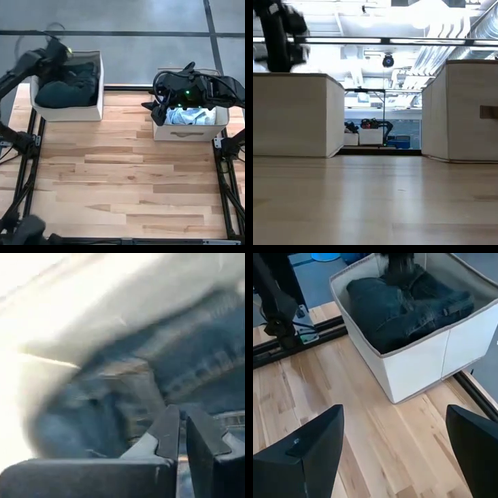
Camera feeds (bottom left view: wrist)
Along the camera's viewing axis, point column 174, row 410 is 9 centimetres out.
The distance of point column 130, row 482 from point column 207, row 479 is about 4 centimetres.
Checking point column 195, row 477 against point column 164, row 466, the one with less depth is point column 164, row 466.
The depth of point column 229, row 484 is 5 centimetres.
